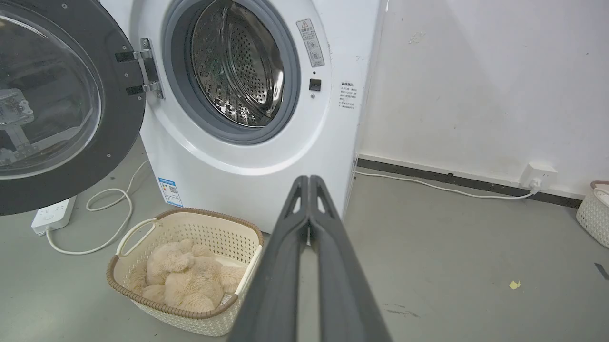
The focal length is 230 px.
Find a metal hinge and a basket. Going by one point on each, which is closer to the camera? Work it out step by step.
Metal hinge: pixel (144, 56), depth ≈ 53.2 cm
Basket: pixel (231, 236), depth ≈ 62.0 cm
Depths: 53.2 < 62.0
Answer: metal hinge
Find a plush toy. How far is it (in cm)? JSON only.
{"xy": [172, 258], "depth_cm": 51.6}
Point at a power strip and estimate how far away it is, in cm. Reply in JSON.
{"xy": [51, 219], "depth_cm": 73.0}
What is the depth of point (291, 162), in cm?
55.0
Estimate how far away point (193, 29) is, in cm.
54.4
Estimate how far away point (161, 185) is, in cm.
76.4
